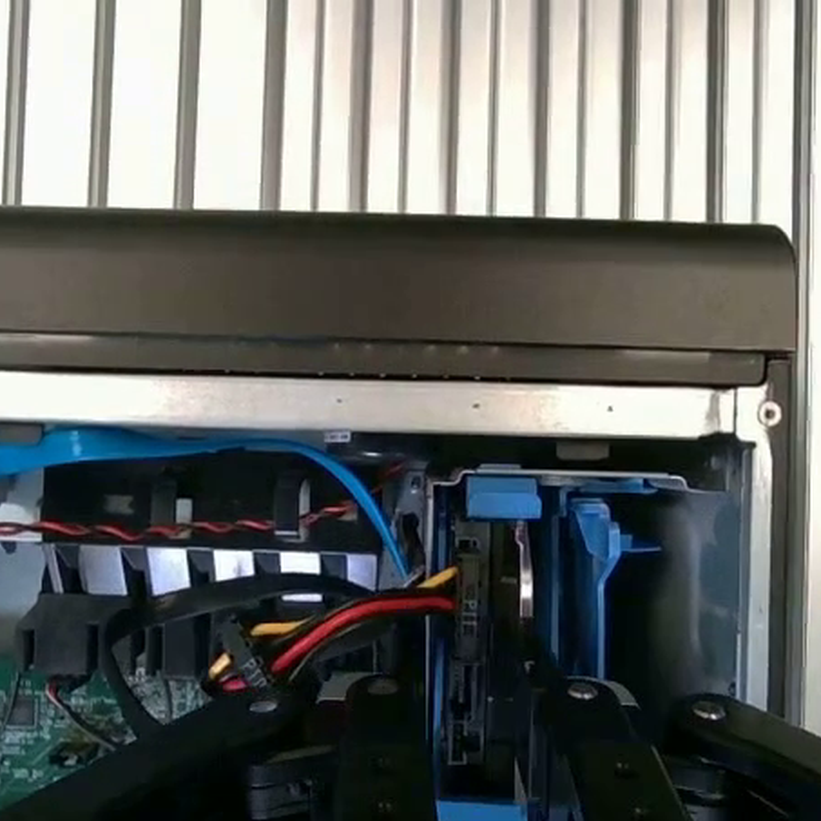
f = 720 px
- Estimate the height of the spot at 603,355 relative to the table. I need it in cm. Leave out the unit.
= 18
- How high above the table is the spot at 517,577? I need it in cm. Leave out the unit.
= 16
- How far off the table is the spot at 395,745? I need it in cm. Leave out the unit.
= 23
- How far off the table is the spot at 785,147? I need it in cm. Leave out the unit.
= 0
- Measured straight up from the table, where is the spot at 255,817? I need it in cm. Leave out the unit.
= 23
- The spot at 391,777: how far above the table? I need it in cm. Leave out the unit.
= 24
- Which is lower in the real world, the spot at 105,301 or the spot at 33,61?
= spot at 33,61
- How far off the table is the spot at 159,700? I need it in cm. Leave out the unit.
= 2
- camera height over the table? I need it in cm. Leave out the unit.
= 32
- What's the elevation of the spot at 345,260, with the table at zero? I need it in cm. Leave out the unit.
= 18
